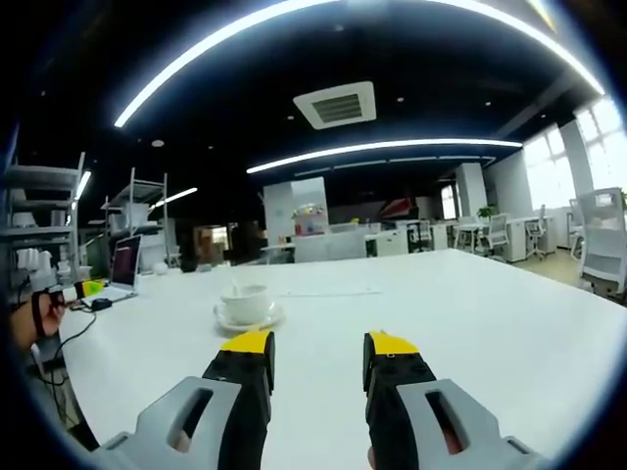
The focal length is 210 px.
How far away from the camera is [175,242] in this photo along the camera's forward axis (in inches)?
190.87

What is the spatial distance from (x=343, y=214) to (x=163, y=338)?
200.05 inches

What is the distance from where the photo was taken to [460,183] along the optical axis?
481.9cm

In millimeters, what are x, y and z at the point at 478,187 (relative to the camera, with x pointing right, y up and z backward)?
(4585, 1413, -4513)

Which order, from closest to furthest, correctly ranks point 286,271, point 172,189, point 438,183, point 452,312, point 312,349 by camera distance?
point 312,349
point 452,312
point 286,271
point 172,189
point 438,183

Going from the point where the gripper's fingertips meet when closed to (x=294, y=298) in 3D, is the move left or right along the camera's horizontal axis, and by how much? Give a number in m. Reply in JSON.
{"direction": "left", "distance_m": 0.077}

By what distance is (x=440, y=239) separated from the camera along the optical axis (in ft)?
16.117

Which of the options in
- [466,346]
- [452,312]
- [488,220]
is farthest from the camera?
[488,220]

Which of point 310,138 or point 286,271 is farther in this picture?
point 310,138

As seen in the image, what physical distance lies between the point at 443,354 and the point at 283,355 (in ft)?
0.729

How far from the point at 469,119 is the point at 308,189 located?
142.52 inches

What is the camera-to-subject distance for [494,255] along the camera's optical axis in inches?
110.25

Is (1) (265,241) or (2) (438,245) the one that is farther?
(1) (265,241)

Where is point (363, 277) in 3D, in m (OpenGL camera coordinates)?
(0.155, -0.140, -0.688)

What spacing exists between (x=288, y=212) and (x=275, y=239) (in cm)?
83.0

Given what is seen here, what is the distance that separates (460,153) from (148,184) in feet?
21.339

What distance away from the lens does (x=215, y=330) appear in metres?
0.349

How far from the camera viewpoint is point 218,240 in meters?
5.384

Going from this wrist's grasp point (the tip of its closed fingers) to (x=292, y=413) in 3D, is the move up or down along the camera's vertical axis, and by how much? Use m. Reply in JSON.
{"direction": "down", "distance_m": 0.119}

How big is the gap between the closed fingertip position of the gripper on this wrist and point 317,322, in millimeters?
272

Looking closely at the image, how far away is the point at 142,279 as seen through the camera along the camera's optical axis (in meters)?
0.966

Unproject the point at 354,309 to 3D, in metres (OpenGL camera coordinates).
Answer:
(0.076, -0.156, -0.419)

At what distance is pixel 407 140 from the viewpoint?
3.555 meters

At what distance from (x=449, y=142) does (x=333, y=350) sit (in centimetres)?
467.8

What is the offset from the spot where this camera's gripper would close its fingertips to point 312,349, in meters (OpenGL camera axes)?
(-0.021, -0.114, -0.152)

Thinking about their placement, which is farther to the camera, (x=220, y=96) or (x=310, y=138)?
(x=310, y=138)

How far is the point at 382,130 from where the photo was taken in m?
3.215
